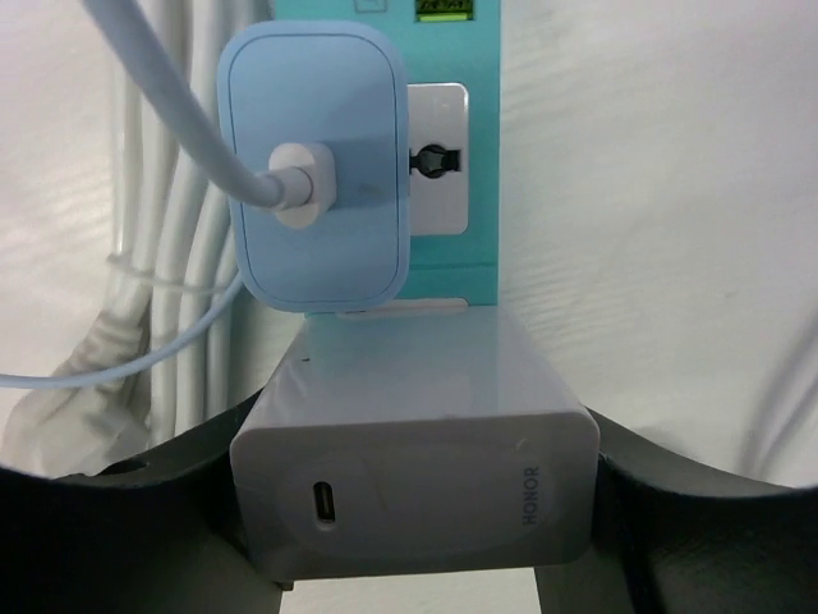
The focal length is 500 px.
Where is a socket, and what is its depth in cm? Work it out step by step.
Location: (439, 105)
Edges: (438, 83), (438, 234)
Apparent size = 234 - 83 = 151 px
Real size ~ 3.2 cm
Distance from the camera = focal length * real size / apparent size = 500 * 3.2 / 151 = 10.6 cm
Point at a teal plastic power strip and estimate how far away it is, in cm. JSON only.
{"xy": [444, 50], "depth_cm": 10.5}
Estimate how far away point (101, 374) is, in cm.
15.0
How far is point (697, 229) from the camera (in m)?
0.15
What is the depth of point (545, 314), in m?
0.16
